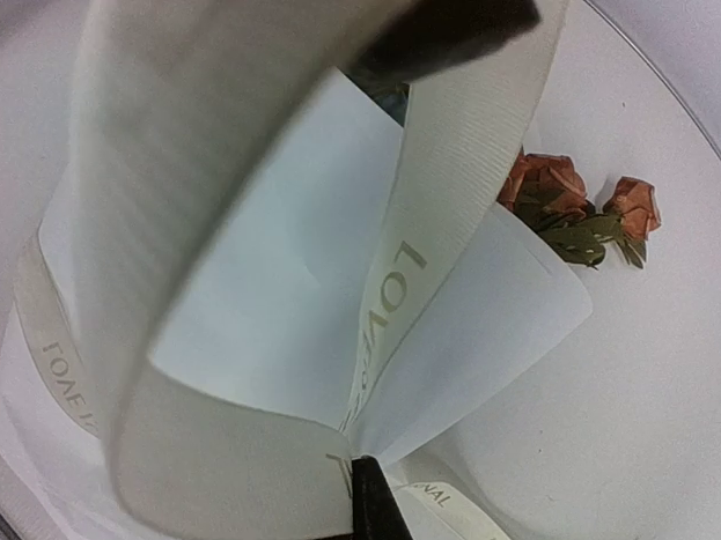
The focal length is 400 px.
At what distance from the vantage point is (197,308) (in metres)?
0.169

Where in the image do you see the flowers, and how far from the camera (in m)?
[566,198], 0.220 m

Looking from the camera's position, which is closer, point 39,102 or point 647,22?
point 39,102

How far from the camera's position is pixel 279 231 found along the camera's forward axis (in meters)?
0.173

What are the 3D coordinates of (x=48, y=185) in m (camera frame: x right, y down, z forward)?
(-0.211, -0.058, 0.209)

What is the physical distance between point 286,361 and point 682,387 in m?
0.329

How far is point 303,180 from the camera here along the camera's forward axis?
175mm

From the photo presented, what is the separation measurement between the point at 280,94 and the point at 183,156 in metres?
0.059

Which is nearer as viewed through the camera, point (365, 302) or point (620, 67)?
point (365, 302)

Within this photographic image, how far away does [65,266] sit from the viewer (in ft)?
0.541

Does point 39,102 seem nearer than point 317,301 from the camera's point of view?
No

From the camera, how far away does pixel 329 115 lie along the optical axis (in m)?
0.177

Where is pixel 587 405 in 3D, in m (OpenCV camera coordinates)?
(0.161, 0.095, 0.240)

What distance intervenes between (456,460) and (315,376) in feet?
0.384

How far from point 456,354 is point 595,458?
0.179 meters

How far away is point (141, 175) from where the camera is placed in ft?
0.594

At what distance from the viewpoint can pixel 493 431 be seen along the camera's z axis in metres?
0.227

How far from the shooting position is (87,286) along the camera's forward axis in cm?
16.7
